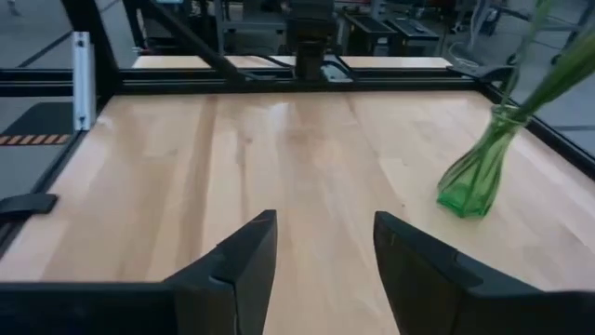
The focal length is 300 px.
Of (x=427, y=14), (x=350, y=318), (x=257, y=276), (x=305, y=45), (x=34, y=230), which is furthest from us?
(x=427, y=14)

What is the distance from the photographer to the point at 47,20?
3.214 meters

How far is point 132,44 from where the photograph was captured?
109.44 inches

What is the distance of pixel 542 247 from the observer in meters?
0.331

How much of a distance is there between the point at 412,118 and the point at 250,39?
2686mm

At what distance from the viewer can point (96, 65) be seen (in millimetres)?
482

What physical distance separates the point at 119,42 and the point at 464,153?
10.646ft

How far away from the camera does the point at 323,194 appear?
1.229ft

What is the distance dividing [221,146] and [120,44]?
3.025m

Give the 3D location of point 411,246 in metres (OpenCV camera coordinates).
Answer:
(0.029, 0.020, 0.077)

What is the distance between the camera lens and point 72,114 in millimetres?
469

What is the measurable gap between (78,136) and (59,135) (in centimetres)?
3.0

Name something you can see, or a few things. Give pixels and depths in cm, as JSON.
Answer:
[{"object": "green vase", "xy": [475, 181], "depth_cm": 34.6}]

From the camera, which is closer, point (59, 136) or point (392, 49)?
point (59, 136)

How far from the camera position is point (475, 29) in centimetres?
316.9

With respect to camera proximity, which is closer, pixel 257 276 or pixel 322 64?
pixel 257 276

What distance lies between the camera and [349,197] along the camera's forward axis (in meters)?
0.373

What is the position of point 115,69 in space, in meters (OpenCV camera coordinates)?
(-0.312, -0.170, 0.507)
